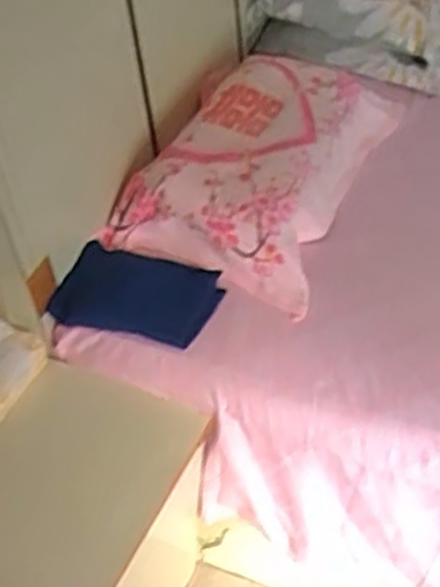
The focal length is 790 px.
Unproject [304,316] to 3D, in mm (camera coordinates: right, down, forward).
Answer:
(124, 34, 1150)

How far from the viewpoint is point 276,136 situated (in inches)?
51.19

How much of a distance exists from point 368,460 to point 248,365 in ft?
0.693

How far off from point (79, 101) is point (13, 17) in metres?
0.149

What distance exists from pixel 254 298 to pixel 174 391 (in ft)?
0.634

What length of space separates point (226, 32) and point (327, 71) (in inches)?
9.54

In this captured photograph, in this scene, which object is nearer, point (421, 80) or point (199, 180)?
point (199, 180)

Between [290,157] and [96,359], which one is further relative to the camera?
[290,157]

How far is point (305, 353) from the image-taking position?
44.17 inches

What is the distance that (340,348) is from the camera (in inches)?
45.88

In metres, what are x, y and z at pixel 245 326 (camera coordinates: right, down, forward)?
(0.037, 0.049, 1.141)

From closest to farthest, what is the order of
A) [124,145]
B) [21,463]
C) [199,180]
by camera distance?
[21,463]
[199,180]
[124,145]

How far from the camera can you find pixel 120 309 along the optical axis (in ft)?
3.692

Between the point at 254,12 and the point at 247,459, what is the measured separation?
0.974 meters

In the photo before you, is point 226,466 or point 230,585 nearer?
point 226,466

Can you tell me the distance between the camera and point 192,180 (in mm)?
1206

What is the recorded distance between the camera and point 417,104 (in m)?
1.609

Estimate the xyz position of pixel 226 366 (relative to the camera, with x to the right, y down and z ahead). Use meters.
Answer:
(0.010, 0.103, 1.093)

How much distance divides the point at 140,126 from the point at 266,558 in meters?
0.765

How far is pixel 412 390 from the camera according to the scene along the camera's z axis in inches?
43.68

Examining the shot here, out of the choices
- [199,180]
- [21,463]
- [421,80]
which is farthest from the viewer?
[421,80]

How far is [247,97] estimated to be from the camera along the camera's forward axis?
1.347 meters

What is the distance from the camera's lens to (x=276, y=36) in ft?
5.483
